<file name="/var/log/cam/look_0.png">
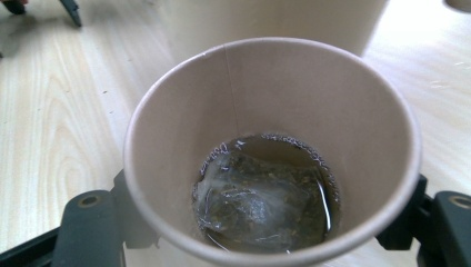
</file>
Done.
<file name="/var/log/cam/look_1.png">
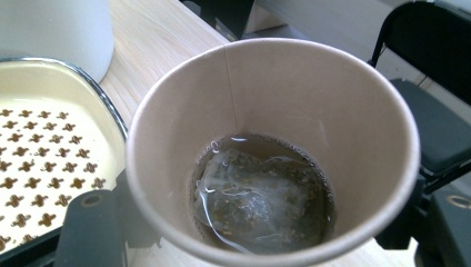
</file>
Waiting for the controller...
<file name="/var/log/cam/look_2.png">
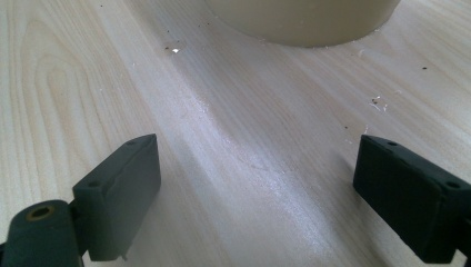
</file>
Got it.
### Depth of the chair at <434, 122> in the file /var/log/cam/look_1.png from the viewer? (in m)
About 0.842 meters.

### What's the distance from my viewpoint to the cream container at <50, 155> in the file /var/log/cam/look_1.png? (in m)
The cream container at <50, 155> in the file /var/log/cam/look_1.png sits about 0.144 meters away.

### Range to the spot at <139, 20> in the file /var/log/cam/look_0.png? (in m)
It's 0.317 meters away.

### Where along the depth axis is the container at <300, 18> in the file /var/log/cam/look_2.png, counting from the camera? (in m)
About 0.124 meters from the camera.

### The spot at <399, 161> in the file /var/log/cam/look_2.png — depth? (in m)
Depth: 0.071 meters.

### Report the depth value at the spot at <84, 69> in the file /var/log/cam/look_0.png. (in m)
Somewhere near 0.256 meters.

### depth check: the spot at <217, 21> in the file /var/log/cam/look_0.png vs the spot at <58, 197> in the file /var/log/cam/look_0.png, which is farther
The spot at <217, 21> in the file /var/log/cam/look_0.png is deeper.

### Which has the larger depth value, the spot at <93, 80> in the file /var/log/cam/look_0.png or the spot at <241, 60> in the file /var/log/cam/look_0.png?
The spot at <93, 80> in the file /var/log/cam/look_0.png is the farther one.

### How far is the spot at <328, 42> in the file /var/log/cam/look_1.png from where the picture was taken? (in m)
1.477 meters or so.

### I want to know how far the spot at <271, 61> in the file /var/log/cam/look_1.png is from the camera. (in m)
Estimated at 0.118 meters.

